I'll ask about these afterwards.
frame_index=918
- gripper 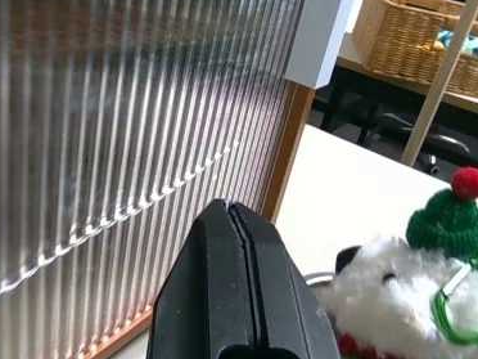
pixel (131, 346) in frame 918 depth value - 27.7 centimeters.
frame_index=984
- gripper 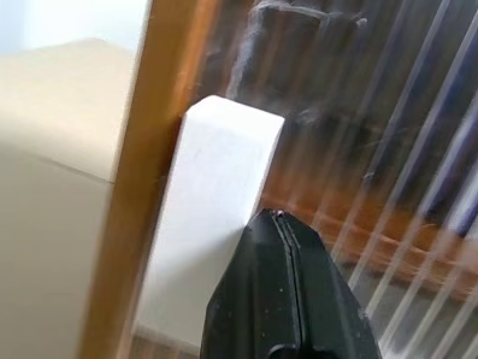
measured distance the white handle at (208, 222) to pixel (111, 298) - 3.7 centimeters.
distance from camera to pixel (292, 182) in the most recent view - 10.9 centimeters.
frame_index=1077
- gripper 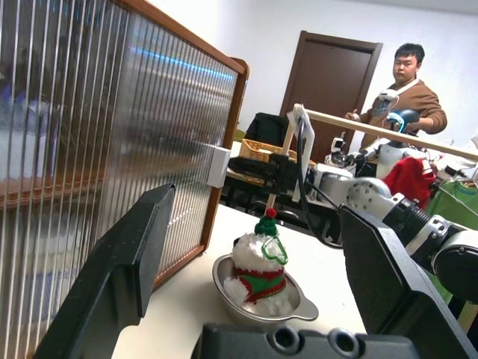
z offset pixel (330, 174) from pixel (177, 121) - 9.9 centimeters.
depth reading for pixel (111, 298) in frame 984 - 11.4 centimeters.
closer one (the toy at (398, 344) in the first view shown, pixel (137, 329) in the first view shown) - The toy at (398, 344) in the first view shown.
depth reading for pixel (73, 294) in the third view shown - 6.4 centimeters.
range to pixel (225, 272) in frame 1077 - 41.7 centimeters.
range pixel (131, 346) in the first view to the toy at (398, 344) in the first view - 14.6 centimeters.
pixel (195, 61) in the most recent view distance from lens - 31.4 centimeters.
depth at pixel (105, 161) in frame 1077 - 23.7 centimeters.
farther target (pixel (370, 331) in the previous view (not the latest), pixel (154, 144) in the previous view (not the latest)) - Pixel (154, 144) in the previous view (not the latest).
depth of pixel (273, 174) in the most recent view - 42.6 centimeters.
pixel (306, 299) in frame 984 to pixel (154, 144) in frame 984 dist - 5.1 centimeters.
